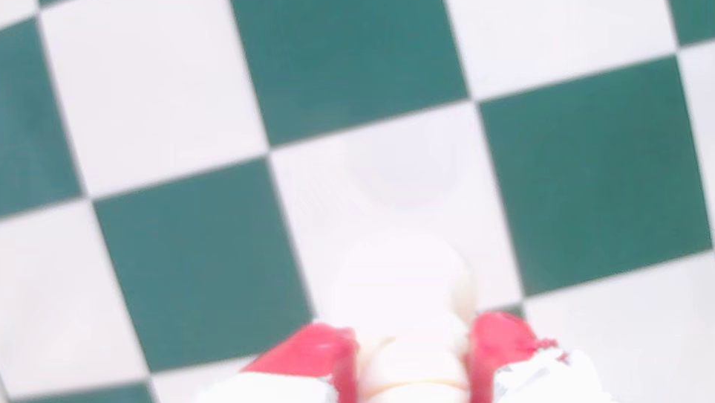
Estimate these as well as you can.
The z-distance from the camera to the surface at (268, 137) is 16.3 centimetres.
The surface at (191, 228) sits 16.8 centimetres from the camera.
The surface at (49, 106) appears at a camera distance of 16.6 centimetres.
